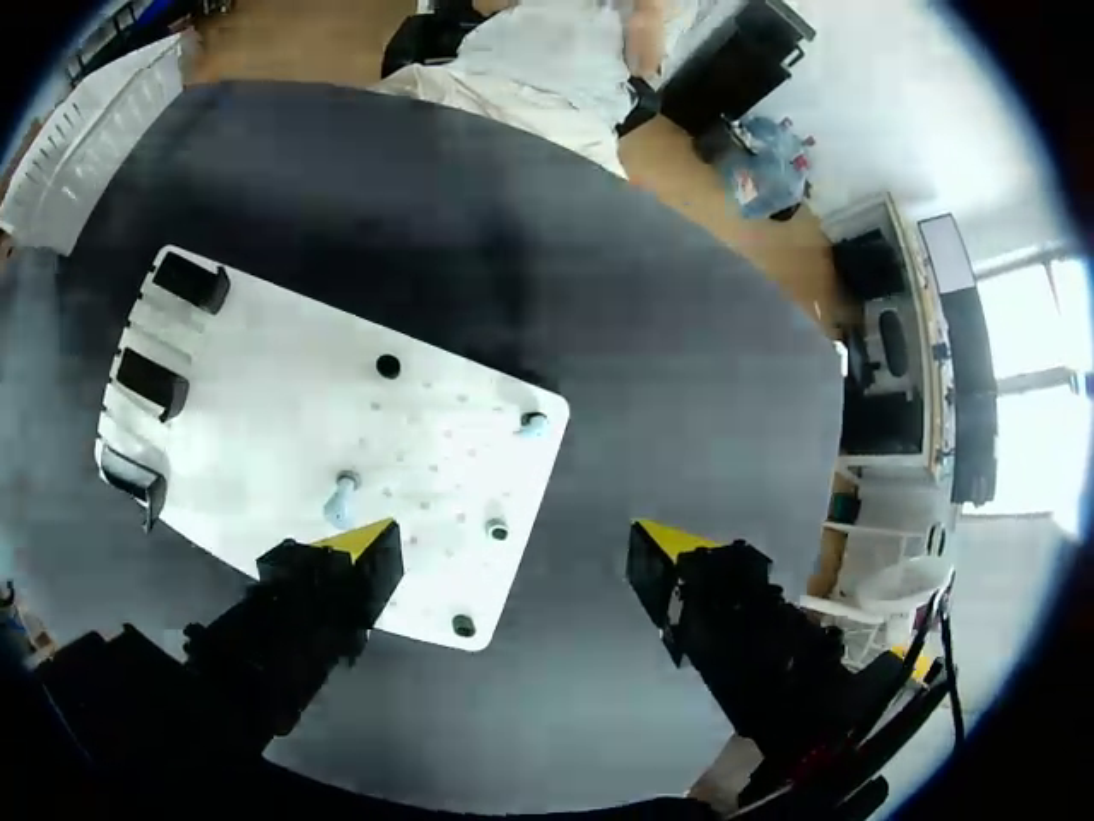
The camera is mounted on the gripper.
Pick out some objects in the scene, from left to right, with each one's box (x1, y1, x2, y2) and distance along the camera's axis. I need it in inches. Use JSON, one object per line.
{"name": "white board", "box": [99, 267, 569, 650], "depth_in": 6.3}
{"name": "clear plastic bag", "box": [716, 116, 812, 219], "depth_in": 45.0}

